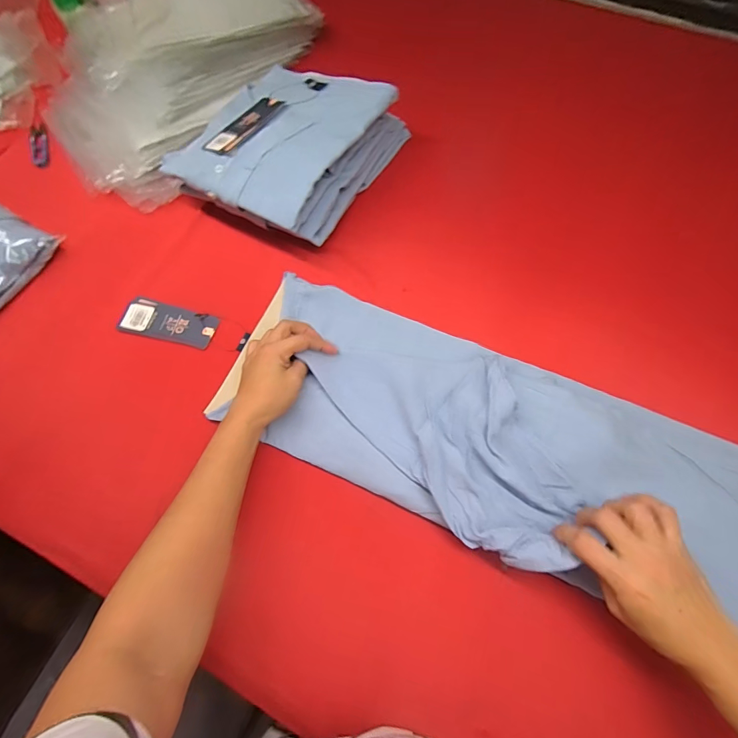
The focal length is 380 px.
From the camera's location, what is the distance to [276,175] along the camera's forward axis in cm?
46.4

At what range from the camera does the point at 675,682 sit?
0.32 meters

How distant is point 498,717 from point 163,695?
0.28 metres

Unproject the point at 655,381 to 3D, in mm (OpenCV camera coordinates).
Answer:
(394, 18, 528)

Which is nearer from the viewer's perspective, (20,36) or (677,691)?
(677,691)

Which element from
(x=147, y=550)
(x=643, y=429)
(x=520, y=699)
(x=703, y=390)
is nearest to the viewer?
(x=147, y=550)

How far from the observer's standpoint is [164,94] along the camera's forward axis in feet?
1.98

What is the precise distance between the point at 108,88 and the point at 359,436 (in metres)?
0.65

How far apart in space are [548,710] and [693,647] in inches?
5.75

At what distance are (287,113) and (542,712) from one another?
28.03 inches

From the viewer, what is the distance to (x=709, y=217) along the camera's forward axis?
566mm

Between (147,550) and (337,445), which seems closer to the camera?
(147,550)

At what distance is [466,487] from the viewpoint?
14.42 inches

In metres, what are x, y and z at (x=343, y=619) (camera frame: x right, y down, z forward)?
(-0.025, 0.248, 0.379)

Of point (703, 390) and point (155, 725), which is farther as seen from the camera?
point (703, 390)

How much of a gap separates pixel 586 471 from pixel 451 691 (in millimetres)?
246

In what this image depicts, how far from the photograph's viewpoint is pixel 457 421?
0.40 metres

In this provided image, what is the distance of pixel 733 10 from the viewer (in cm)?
89.3

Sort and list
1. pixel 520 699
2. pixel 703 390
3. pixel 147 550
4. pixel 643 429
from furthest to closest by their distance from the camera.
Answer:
pixel 703 390 → pixel 643 429 → pixel 520 699 → pixel 147 550

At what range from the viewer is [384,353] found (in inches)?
17.87

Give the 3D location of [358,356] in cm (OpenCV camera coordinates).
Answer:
(-1.2, -1.4, 45.0)

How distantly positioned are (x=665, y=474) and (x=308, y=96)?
0.64 metres

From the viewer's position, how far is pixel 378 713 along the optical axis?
13.72 inches
